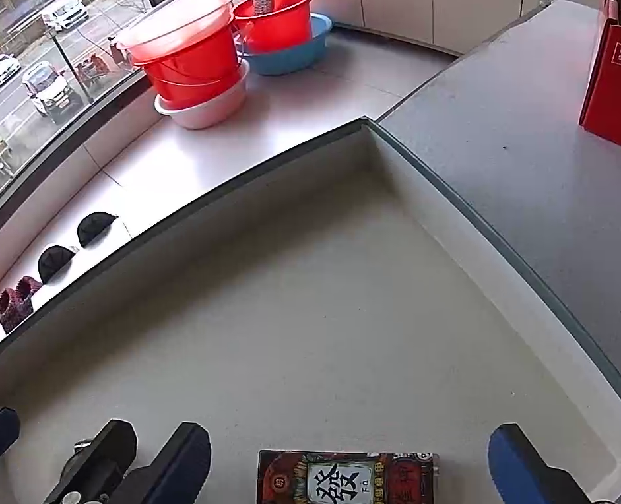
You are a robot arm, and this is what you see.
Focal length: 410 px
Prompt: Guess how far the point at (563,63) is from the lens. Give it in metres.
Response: 0.282 m

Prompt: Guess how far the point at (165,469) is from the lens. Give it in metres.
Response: 0.078 m

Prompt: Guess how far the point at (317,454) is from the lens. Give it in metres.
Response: 0.134 m

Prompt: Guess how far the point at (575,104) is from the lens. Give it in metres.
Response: 0.247 m

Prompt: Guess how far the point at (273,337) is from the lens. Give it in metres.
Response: 0.177 m

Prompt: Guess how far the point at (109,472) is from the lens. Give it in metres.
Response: 0.111 m

